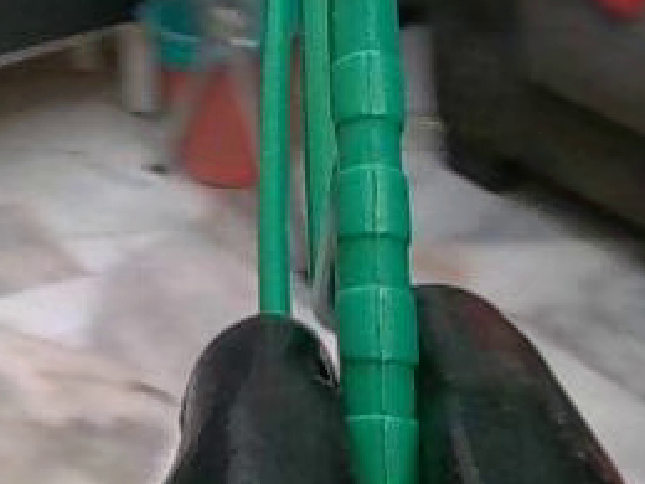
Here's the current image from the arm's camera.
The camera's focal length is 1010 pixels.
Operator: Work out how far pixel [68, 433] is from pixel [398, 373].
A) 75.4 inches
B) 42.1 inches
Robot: B
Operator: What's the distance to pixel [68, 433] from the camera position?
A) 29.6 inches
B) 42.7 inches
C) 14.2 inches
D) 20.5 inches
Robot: B
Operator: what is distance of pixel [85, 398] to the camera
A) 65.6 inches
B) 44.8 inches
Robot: B
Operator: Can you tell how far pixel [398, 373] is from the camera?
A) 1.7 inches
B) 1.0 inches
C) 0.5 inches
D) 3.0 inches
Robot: D
